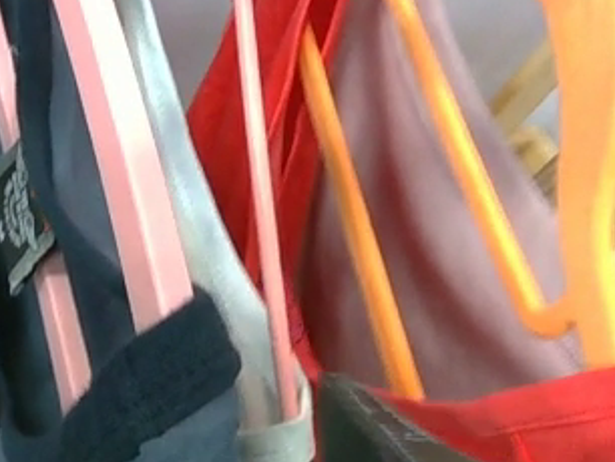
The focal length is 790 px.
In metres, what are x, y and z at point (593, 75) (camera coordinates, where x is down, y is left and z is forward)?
(-0.035, -0.064, 0.192)

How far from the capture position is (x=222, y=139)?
0.373 meters

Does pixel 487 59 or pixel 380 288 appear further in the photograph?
pixel 487 59

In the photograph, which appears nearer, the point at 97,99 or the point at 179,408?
the point at 179,408

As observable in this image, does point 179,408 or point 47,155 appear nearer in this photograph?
point 179,408

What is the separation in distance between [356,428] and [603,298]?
9.2 centimetres

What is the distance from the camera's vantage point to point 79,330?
8.46 inches

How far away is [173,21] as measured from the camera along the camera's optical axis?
0.528 meters

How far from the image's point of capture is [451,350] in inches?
12.82

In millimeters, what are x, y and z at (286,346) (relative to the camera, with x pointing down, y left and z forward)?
(28, 5, 190)

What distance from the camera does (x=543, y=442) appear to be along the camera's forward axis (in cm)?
18.9

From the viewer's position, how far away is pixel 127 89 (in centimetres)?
14.5

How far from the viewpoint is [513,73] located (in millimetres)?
760

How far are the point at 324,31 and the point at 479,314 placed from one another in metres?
0.131

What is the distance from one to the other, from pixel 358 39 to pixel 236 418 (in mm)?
244

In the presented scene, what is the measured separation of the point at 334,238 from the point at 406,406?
14.6 centimetres

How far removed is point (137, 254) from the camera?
0.441 feet

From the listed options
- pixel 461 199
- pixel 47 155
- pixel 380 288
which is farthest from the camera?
pixel 461 199

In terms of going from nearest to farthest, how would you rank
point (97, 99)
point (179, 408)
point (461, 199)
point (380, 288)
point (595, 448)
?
point (179, 408)
point (97, 99)
point (595, 448)
point (380, 288)
point (461, 199)

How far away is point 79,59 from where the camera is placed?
149 millimetres

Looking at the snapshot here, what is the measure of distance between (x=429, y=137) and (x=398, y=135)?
1.4 centimetres

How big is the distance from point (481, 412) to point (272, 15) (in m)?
0.205

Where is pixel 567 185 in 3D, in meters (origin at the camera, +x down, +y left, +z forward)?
(-0.010, -0.060, 0.197)
